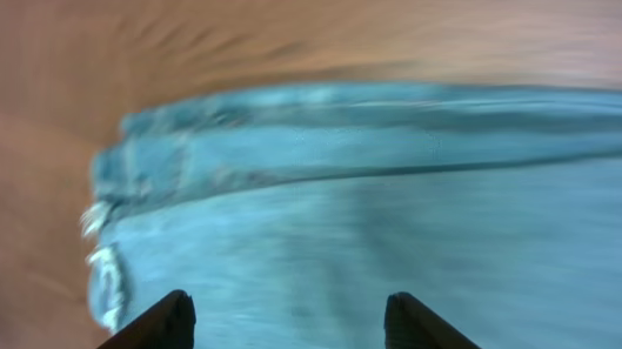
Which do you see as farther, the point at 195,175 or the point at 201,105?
the point at 201,105

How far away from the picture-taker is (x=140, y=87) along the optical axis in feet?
1.083

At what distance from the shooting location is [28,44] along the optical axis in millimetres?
381

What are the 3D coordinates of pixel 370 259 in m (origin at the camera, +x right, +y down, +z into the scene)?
(0.036, 0.052, 0.238)

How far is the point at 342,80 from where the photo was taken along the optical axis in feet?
0.863

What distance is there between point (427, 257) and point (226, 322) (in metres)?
0.141

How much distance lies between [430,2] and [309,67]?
8.7cm

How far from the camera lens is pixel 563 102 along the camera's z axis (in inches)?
8.55

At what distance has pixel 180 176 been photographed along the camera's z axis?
0.268m

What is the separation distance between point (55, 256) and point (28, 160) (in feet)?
0.361

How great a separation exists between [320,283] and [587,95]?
18.5cm

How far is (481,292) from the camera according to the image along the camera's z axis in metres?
0.230

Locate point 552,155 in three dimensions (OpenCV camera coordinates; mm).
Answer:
(130, -10, 213)

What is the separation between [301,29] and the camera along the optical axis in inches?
10.68

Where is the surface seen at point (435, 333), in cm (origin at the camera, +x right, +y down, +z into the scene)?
(2.3, 2.9, 7.1)

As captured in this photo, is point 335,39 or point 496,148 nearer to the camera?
point 496,148

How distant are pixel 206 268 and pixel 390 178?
0.455 feet

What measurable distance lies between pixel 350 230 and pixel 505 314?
0.335 ft

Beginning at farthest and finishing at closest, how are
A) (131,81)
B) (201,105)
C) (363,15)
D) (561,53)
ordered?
1. (131,81)
2. (201,105)
3. (363,15)
4. (561,53)

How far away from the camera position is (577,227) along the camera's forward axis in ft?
0.716

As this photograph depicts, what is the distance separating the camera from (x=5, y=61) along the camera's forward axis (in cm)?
39.9

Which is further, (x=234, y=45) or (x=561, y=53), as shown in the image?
(x=234, y=45)

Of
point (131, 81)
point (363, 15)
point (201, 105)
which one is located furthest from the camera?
point (131, 81)
